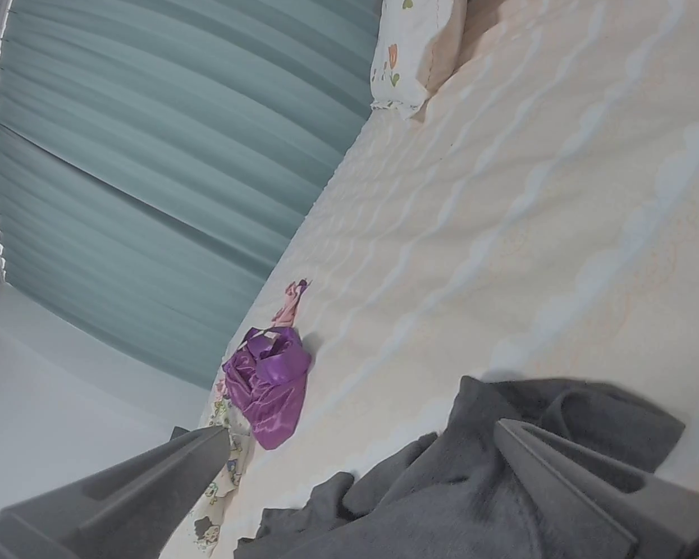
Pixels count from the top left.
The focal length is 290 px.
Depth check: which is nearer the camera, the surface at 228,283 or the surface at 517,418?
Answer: the surface at 517,418
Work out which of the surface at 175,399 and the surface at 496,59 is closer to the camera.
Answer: the surface at 496,59
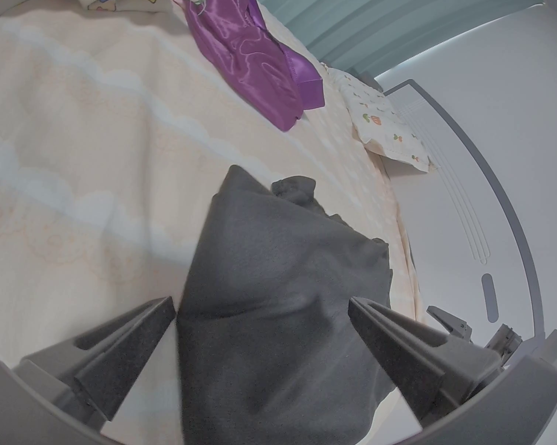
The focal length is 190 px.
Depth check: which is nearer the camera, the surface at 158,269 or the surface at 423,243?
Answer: the surface at 158,269
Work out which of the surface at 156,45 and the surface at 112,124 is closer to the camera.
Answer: the surface at 112,124
